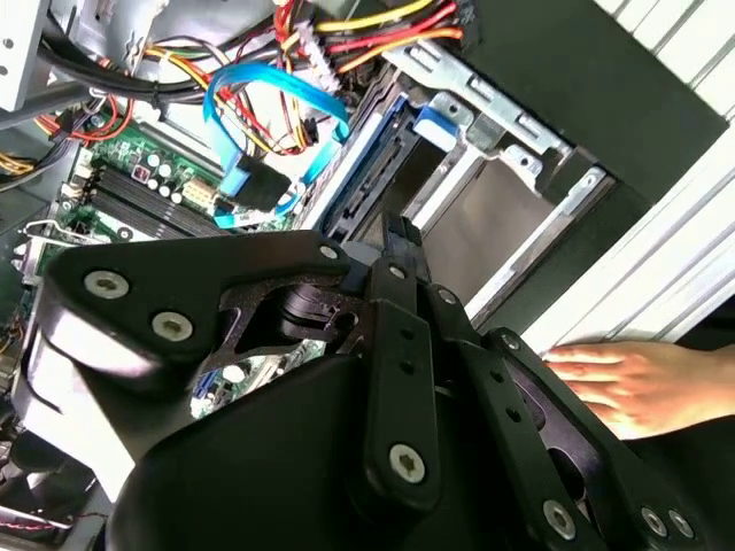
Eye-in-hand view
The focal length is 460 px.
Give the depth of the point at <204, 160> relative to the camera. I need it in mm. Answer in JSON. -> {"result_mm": 328}
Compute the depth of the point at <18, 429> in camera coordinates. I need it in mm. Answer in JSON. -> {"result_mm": 348}
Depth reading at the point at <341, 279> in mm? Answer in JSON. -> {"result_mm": 116}
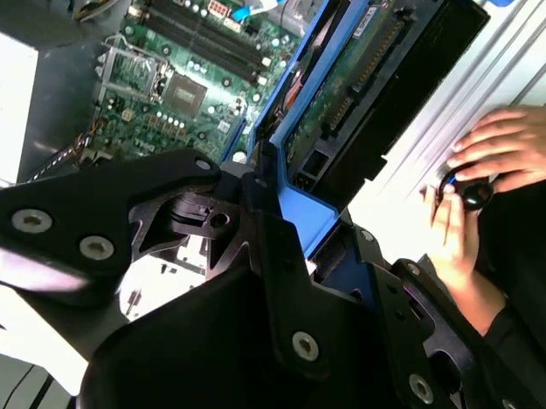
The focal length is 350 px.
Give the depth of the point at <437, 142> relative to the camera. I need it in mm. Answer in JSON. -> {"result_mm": 464}
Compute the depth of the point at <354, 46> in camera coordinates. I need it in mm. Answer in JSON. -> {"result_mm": 130}
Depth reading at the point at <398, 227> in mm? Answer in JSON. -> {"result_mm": 531}
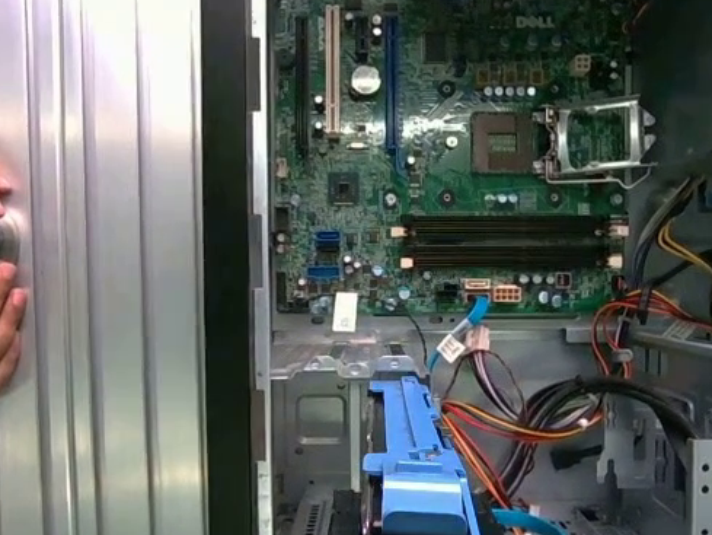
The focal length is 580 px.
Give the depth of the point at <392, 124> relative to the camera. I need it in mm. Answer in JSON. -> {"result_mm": 402}
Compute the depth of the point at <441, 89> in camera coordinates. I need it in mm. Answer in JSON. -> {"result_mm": 403}
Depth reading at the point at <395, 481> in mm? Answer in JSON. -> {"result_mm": 125}
